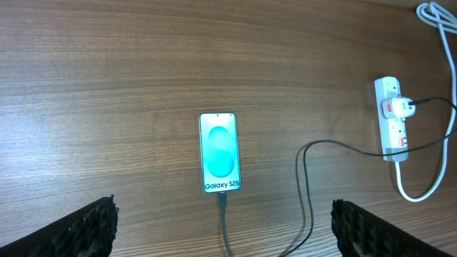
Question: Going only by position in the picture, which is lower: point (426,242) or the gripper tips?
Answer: Point (426,242).

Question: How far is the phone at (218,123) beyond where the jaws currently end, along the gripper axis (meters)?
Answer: About 0.325 m.

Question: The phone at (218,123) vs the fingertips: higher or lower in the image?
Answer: Higher.

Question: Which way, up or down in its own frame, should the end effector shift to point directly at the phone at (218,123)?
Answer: Down.

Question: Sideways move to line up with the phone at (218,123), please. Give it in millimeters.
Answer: Left 20 mm.

